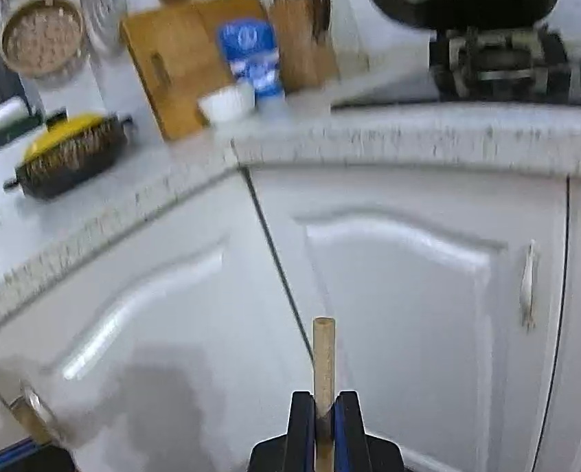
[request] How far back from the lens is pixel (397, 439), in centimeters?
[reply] 75.1 cm
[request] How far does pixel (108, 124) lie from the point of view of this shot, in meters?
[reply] 0.779 m
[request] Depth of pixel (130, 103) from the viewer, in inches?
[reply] 34.9 in
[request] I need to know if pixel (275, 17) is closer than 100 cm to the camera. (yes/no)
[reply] Yes
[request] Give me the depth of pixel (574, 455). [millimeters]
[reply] 437 mm
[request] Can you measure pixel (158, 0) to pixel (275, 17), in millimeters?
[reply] 258 mm
